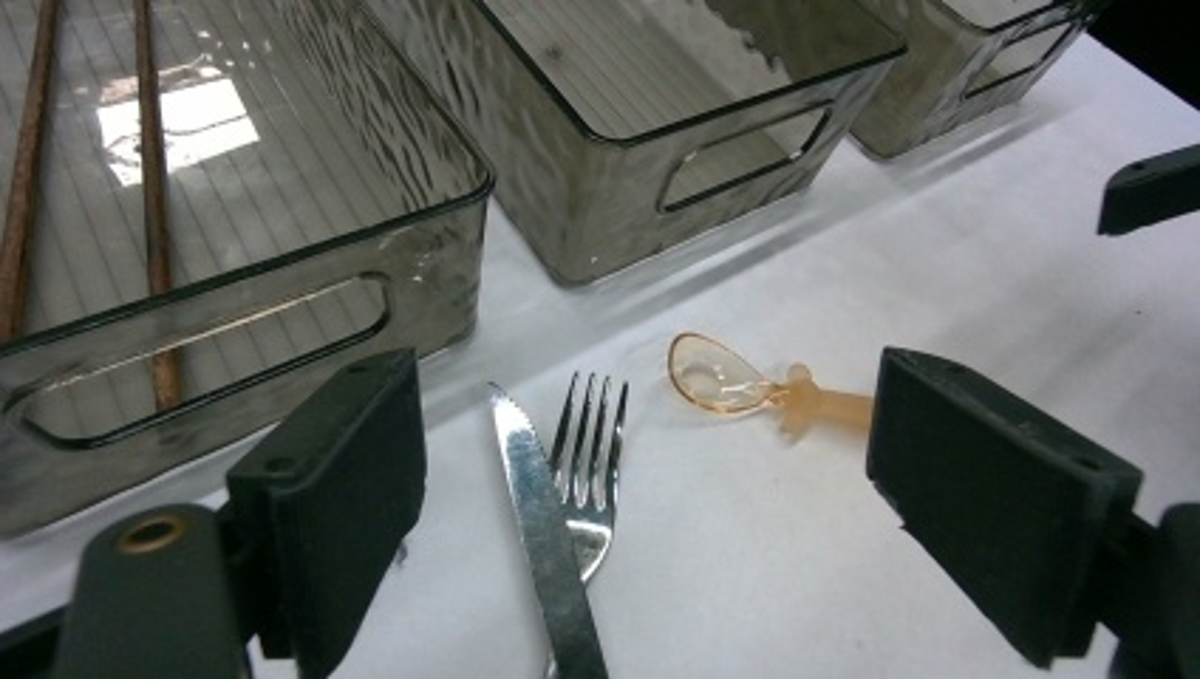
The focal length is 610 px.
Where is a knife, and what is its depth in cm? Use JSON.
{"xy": [527, 468], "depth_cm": 19.6}
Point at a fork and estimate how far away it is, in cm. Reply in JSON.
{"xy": [590, 468], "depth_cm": 20.6}
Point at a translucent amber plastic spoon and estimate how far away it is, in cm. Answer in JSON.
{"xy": [717, 380], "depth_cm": 23.4}
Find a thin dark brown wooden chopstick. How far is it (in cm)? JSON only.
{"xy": [157, 205], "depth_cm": 21.8}
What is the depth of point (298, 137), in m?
0.25
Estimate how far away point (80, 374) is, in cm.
13.0
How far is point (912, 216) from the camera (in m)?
0.30
